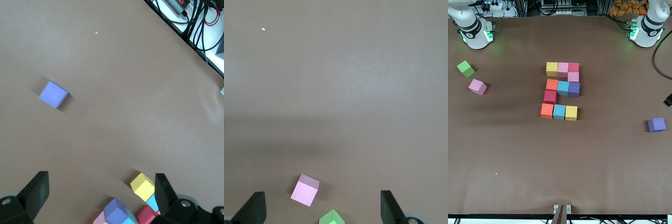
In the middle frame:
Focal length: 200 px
Q1. sideways move needed to align with the loose pink cube near 305,190?
[A] 7.7 centimetres right
[B] 7.7 centimetres left
A1. [B]

Q2. How far does the hand need to go straight ahead to be even with the loose pink cube near 305,190?
[A] 5.9 centimetres
[B] 38.9 centimetres
[C] 11.1 centimetres
[D] 20.8 centimetres
A2. [B]

